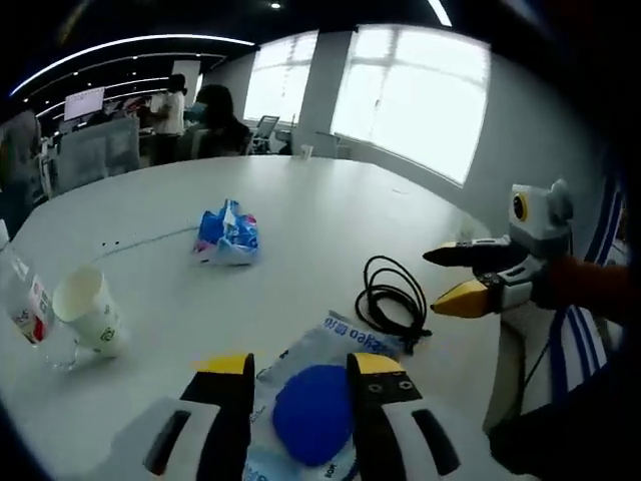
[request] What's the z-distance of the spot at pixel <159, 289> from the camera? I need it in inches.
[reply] The spot at pixel <159, 289> sits about 9.4 in away.
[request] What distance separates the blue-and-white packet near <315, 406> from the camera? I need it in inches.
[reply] It's roughly 6.2 in from the lens.
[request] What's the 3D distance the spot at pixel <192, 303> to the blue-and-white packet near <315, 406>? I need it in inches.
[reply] About 7.4 in apart.
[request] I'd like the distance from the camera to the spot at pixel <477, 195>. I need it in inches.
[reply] It's about 60.4 in away.
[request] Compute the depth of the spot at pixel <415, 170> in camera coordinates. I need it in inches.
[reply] 78.3 in, roughly.
